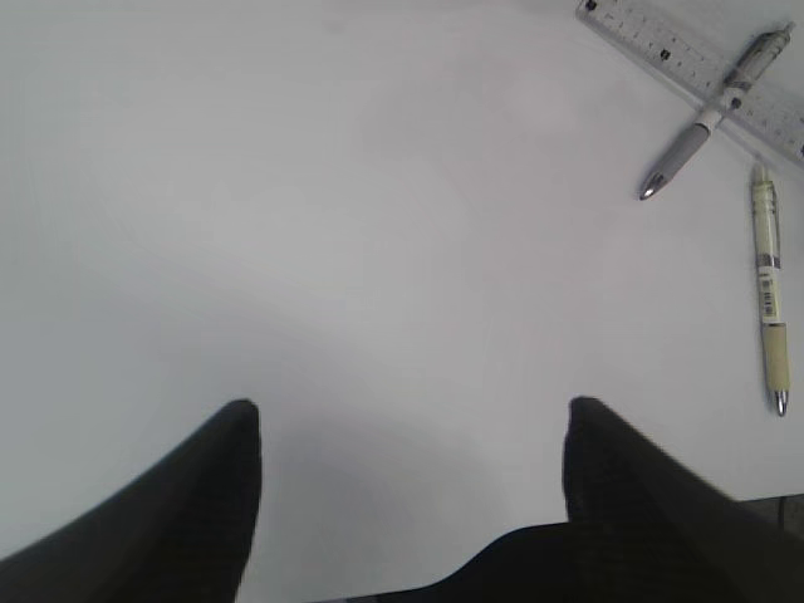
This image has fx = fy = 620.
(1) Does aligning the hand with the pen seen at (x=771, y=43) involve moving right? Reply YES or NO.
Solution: YES
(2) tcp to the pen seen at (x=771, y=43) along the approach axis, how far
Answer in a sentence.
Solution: Along the gripper's pointing direction, the pen seen at (x=771, y=43) lies ahead of the fingertips by 27.8 cm.
